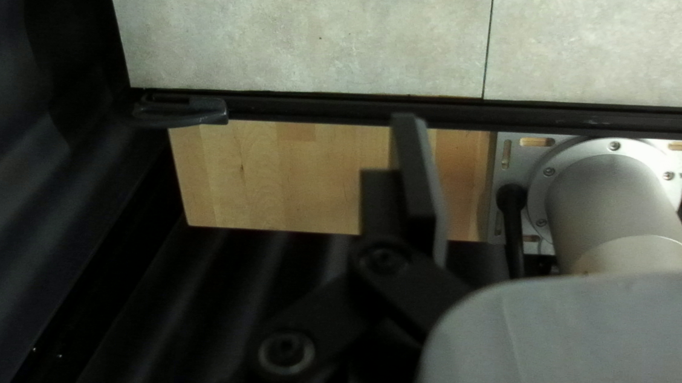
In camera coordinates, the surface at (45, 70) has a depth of 69.7 centimeters.
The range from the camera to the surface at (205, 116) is 53.6 centimeters.
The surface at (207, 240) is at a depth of 97.2 centimeters.
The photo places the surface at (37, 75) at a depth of 68.7 centimeters.
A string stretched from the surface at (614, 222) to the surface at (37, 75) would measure 58.4 centimeters.
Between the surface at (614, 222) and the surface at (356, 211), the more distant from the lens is the surface at (356, 211).
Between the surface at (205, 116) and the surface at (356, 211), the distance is 17.0 centimeters.
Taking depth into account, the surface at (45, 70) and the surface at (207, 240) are 36.5 centimeters apart.
